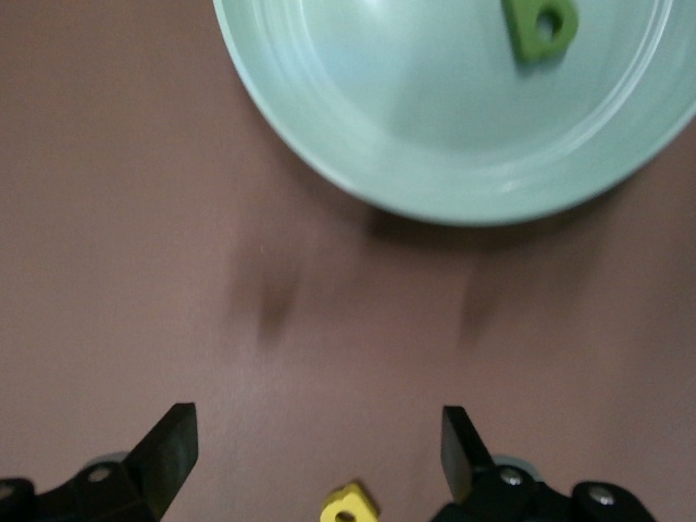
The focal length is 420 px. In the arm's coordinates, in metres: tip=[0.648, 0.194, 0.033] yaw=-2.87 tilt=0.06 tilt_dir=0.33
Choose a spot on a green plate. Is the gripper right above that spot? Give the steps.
Green plate: pixel (435, 131)
Going straight down, the gripper lands at: (331, 379)
Error right in the picture ~ 0.047 m
Error up in the picture ~ 0.113 m
Picture right, in the arm's axes = (cos(yaw), sin(yaw)) = (cos(-2.87), sin(-2.87)) = (-0.963, -0.268)
Picture up, in the arm's axes = (-sin(yaw), cos(yaw)) = (0.268, -0.963)
Move = error right * picture right + error up * picture up = 0.047 * (-0.963, -0.268) + 0.113 * (0.268, -0.963) = (-0.015, -0.121) m
Target = tip + move = (0.648, 0.194) + (-0.015, -0.121) = (0.633, 0.073) m
Distance to move = sqrt((-0.015)**2 + (-0.121)**2) = 0.122 m
Lined up (within 0.02 m)? 0.122 >= 0.02, so no
